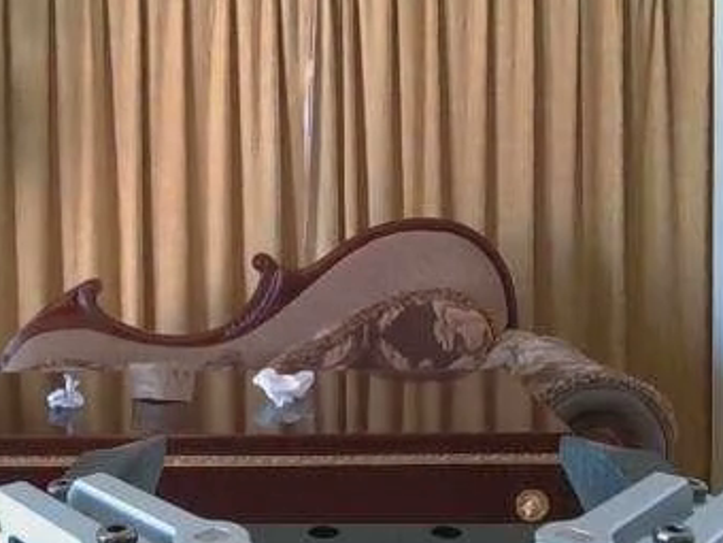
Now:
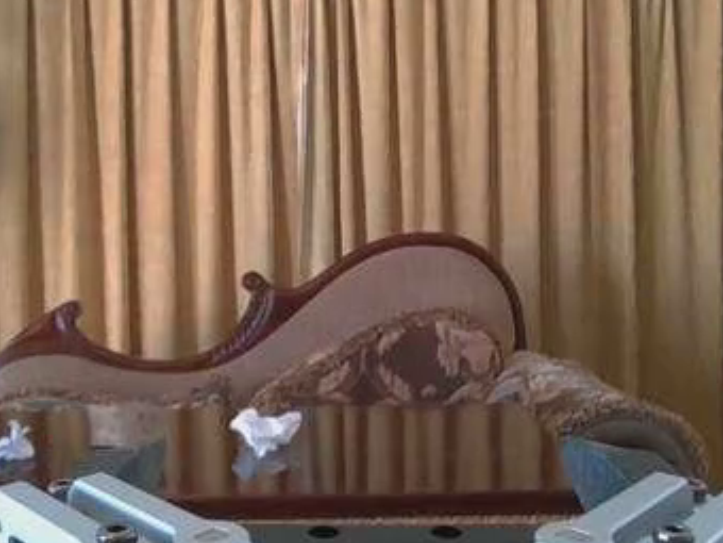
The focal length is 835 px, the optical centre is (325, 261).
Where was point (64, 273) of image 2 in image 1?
[83, 253]
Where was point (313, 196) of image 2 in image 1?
[319, 183]
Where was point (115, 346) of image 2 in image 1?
[132, 321]
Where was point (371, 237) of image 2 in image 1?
[373, 222]
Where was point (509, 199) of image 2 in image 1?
[504, 187]
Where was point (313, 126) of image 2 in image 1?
[320, 116]
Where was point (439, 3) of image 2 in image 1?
[440, 0]
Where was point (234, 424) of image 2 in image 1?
[256, 380]
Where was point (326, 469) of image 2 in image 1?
[336, 416]
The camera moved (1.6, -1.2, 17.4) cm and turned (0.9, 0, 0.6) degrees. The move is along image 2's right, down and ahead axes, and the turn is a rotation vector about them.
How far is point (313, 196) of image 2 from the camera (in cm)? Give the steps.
Same point in image 1: (319, 183)
Lens distortion: small
Corrected for the turn = (319, 183) rotated by (-0.9, 0, -0.6) degrees = (318, 196)
Disparity in x = 318 - 313 = 5 px, too small to triangulate
Estimated depth ~ 305.6 cm
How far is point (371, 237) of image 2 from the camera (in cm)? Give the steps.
Same point in image 1: (373, 222)
Lens distortion: small
Corrected for the turn = (373, 222) rotated by (-0.9, 0, -0.6) degrees = (373, 235)
Disparity in x = 373 - 371 = 2 px, too small to triangulate
Estimated depth ~ 309.9 cm
